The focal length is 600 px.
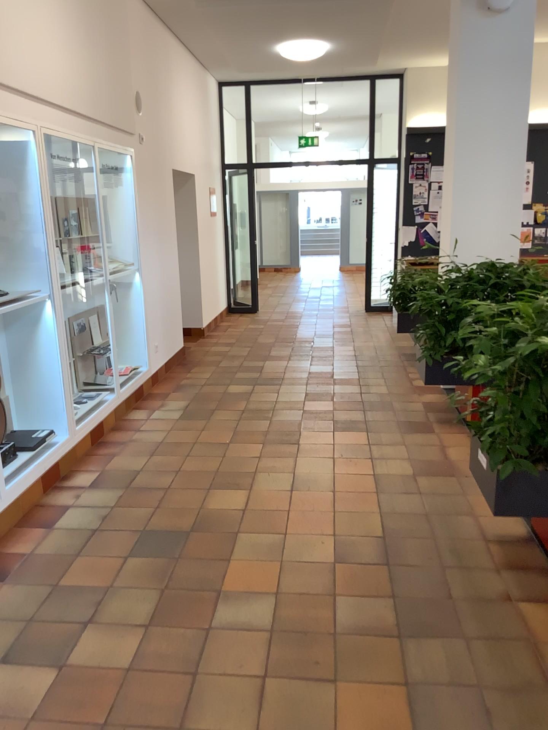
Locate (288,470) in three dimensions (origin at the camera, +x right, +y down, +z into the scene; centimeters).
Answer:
(10, 73, 389)

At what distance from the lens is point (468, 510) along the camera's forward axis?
331 centimetres

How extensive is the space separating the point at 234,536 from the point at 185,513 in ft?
1.25

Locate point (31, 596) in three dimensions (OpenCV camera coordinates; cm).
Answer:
(-106, 105, 265)

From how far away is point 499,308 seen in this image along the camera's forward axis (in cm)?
265

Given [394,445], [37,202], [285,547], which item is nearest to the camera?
[285,547]

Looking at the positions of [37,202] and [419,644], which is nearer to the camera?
[419,644]

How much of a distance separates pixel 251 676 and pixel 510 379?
157 centimetres

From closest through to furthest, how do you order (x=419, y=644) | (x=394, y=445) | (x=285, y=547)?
(x=419, y=644) → (x=285, y=547) → (x=394, y=445)

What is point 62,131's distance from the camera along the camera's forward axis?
12.6ft

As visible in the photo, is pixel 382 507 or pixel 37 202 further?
pixel 37 202

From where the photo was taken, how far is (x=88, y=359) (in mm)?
4426

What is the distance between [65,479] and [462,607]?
247 centimetres

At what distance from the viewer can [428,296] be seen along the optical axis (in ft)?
15.3

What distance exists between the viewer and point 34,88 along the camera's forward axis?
3.46 m

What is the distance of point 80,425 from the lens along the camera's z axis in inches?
165

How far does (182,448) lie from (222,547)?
4.54ft

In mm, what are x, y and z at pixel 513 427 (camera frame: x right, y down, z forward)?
(990, 291, 2473)

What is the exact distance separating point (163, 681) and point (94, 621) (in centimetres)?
48

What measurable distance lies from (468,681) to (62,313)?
3087 mm

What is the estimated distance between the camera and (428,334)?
4.64 m

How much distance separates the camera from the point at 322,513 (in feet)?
10.9

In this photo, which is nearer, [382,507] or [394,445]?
[382,507]
